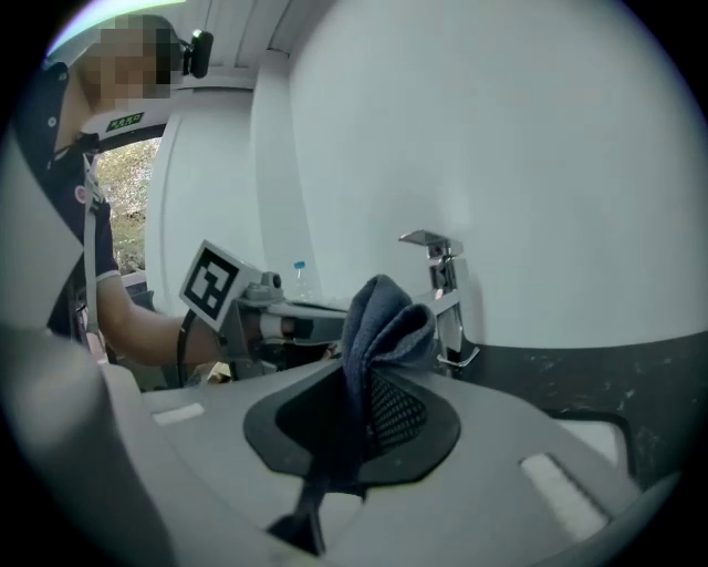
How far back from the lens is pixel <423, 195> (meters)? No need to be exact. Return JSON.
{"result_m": 0.29}
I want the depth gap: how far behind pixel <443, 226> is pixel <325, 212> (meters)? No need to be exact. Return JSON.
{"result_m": 0.28}
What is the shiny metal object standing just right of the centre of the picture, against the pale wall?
It is a chrome faucet.
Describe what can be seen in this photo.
A wide-angle view shows a gripper in the foreground, with a person in a dark shirt on the left whose face is pixelated. Another device carrying a black-and-white square marker is near the person's arm. Pale walls, a dark countertop and an opening with greenery outside make up the background.
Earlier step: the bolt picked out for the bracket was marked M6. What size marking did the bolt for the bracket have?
It was marked M6.
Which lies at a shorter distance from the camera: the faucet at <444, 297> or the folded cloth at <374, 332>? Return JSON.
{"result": "folded cloth"}
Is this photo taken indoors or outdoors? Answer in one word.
Indoors
